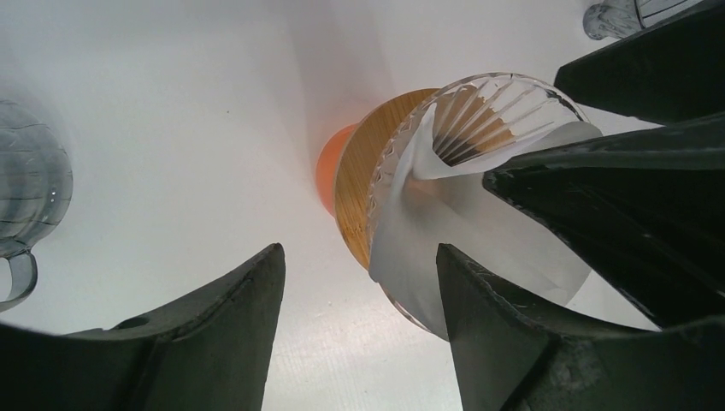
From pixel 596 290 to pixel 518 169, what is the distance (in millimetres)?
348

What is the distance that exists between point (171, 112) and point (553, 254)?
0.270m

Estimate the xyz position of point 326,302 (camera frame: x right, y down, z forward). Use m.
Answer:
(-0.034, 0.085, 0.324)

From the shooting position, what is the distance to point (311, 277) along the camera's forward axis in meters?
0.318

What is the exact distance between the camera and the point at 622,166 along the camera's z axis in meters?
0.097

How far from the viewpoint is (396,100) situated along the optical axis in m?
0.172

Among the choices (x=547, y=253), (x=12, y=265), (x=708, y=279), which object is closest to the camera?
(x=708, y=279)

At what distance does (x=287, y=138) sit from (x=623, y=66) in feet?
0.735

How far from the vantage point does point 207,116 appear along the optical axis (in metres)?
0.280

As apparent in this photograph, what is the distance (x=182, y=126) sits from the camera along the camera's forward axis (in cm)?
27.7

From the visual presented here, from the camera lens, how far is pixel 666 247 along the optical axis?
10.1 cm

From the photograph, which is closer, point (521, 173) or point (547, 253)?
point (521, 173)

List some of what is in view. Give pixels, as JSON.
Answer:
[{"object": "clear ribbed-glass cone dripper", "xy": [488, 106]}]

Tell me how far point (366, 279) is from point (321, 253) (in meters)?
0.048

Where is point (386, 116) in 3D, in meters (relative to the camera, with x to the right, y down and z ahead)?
(0.010, -0.042, 0.171)

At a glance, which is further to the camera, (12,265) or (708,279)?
(12,265)

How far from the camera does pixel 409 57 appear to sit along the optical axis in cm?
30.9

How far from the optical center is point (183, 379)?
66 millimetres
